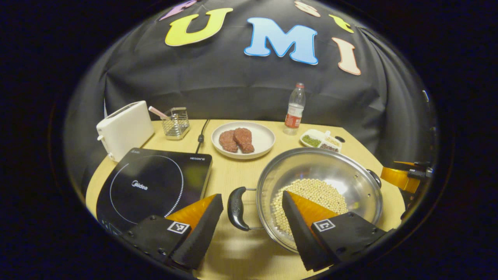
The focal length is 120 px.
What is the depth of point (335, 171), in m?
0.25
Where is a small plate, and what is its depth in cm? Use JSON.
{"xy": [263, 136], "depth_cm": 44.6}
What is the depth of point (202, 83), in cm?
46.1
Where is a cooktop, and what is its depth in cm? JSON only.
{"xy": [156, 182], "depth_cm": 18.1}
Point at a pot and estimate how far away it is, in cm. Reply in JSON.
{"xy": [322, 164], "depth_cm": 26.4}
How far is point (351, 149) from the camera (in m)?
0.41
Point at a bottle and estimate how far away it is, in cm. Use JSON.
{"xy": [298, 98], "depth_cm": 40.1}
